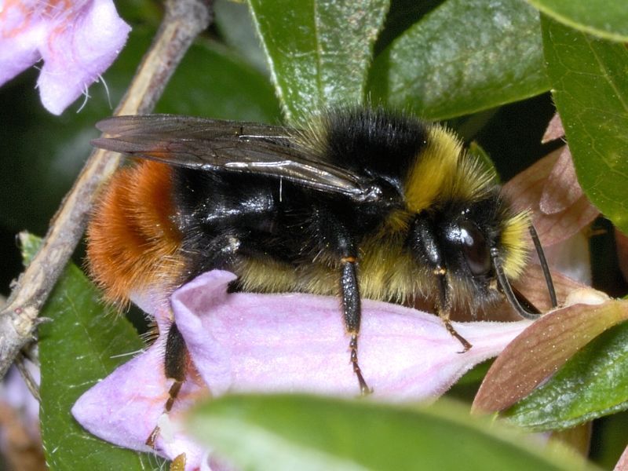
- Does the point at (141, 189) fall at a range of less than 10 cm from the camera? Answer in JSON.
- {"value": true}
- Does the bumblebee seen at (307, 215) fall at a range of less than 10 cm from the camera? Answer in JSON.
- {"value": true}
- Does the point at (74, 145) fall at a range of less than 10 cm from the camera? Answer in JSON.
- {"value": true}
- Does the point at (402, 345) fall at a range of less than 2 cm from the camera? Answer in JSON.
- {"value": false}
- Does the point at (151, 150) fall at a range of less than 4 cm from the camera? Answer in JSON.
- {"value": false}
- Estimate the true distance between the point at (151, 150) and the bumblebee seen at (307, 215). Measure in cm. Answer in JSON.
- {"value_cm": 0.6}
